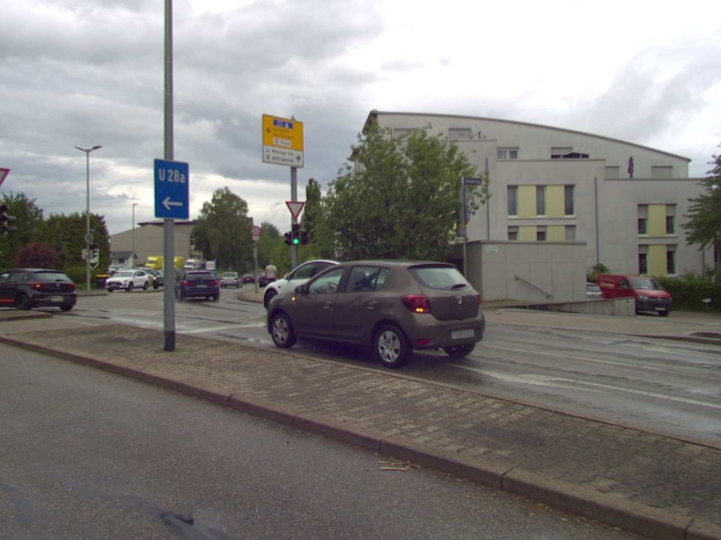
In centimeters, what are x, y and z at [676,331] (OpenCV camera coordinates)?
(637, 120, 1172)

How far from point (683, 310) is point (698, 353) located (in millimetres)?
29266

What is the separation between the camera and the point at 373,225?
68.3 ft

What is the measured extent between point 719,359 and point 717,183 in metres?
30.1

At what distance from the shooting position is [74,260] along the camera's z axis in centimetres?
5515

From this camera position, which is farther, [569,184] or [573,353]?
[569,184]

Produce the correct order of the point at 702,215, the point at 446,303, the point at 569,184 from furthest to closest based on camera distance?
the point at 569,184
the point at 702,215
the point at 446,303

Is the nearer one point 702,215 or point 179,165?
point 179,165

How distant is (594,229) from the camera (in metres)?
39.7

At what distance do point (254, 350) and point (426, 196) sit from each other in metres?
17.6

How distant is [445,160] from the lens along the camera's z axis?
838 inches

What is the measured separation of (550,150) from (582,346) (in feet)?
114

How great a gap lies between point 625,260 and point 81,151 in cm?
3673

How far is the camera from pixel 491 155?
128 feet

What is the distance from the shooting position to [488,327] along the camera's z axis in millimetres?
7434

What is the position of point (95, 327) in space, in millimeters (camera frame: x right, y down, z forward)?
(-6286, 1326, 12908)

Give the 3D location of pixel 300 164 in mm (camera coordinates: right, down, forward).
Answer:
(-2388, -4089, 21846)

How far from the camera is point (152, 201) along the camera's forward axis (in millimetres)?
7950

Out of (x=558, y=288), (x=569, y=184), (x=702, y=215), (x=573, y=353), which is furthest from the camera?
(x=569, y=184)

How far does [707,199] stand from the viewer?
111ft

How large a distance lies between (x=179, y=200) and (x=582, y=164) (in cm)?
3647

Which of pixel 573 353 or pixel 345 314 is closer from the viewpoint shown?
pixel 345 314

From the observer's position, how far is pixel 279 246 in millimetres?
38354
